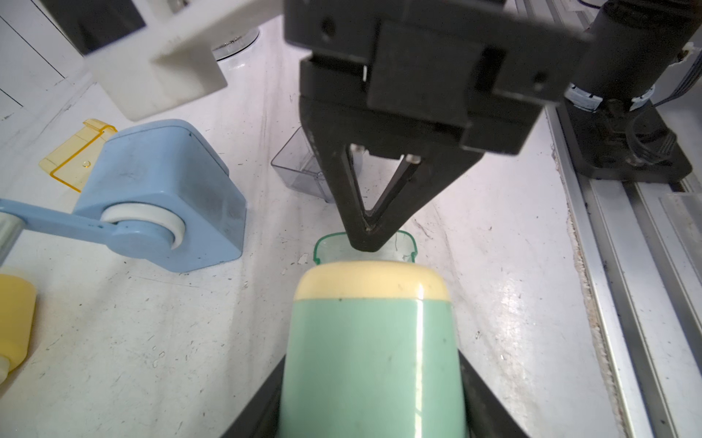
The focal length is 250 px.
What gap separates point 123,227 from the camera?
4.71 inches

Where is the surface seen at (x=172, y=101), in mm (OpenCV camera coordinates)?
(-67, -39, 87)

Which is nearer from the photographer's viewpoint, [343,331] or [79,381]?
[343,331]

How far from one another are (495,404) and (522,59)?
3.14 inches

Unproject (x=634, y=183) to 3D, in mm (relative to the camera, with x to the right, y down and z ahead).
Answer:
(200, -25, 182)

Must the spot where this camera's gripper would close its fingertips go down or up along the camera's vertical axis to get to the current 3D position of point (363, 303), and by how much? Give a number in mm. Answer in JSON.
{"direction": "up", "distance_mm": 28}

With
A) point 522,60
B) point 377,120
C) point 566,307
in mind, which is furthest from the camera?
point 566,307

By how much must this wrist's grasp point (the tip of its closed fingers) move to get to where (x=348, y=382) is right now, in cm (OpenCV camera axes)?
(-0.4, -1.2, -3.3)

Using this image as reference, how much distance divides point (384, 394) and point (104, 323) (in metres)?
0.207

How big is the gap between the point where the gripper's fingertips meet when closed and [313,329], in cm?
3.5

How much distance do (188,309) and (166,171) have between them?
90 millimetres

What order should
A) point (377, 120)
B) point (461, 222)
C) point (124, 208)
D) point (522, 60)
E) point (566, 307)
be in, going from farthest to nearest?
point (461, 222), point (566, 307), point (124, 208), point (377, 120), point (522, 60)

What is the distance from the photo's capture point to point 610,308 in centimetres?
14.1

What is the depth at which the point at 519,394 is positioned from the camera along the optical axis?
124 millimetres

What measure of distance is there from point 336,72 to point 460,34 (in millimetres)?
30

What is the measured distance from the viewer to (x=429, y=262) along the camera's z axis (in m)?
0.165

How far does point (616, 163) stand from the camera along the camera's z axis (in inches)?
7.18

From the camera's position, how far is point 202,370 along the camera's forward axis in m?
0.144

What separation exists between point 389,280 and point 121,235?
0.134 m

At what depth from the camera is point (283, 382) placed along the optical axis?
7.4cm

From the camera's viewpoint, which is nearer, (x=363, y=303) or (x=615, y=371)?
(x=363, y=303)

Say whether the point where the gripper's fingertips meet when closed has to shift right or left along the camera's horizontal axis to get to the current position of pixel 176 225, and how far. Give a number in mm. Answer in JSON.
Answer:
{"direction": "left", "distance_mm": 101}

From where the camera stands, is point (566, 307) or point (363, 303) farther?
point (566, 307)

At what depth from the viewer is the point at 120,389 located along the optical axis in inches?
5.63

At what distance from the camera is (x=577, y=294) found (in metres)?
0.146

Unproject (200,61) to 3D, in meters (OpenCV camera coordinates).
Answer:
(-0.059, -0.054, 0.089)
